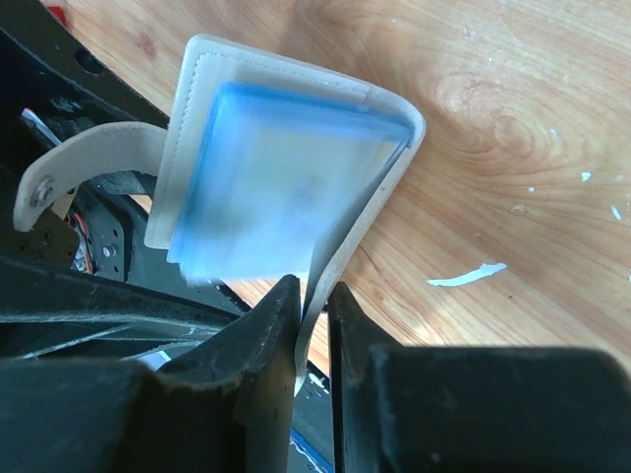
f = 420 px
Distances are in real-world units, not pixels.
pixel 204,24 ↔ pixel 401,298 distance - 159 mm
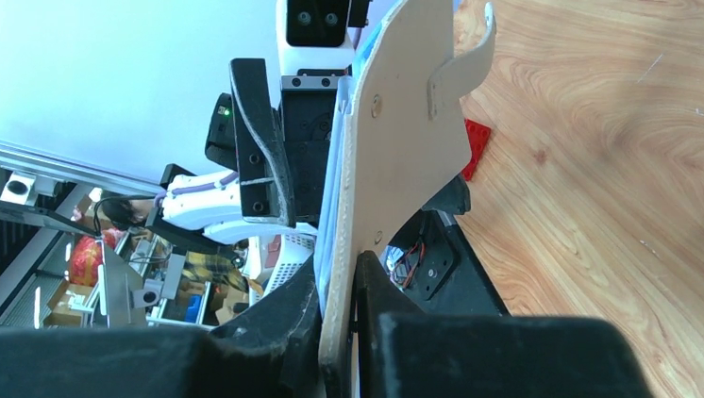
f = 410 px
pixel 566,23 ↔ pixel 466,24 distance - 213 mm
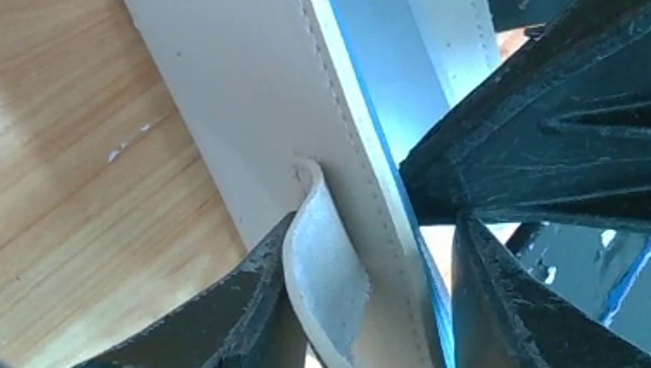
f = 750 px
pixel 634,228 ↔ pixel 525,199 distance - 21 mm
